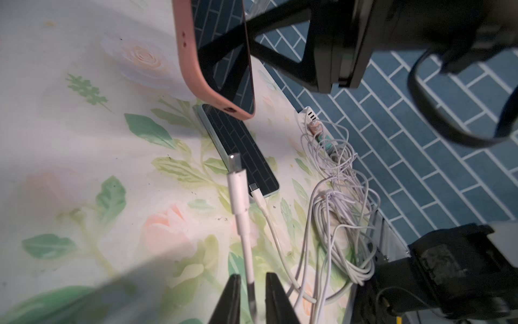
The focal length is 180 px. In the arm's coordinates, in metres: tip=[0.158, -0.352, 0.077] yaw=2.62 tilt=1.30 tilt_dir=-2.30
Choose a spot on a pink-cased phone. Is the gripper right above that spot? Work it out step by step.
Pink-cased phone: pixel (197, 83)
Going straight down, the gripper lands at: (196, 300)
Error right in the image: about -0.064 m
Error up in the image: about 0.065 m
Image right, in the arm's axes = (cos(yaw), sin(yaw)) = (cos(2.62), sin(2.62)) = (-0.867, 0.498)
Image up, in the arm's axes = (-sin(yaw), cos(yaw)) = (-0.498, -0.867)
Move = error right * image right + error up * image up = -0.064 * (-0.867, 0.498) + 0.065 * (-0.498, -0.867) = (0.023, -0.088) m
Goal = tip + move = (0.158, -0.352) + (0.023, -0.088) = (0.181, -0.440) m
Distance to move = sqrt(0.023^2 + (-0.088)^2) = 0.091 m
Lined up (within 0.02 m)? 0.091 >= 0.02, so no
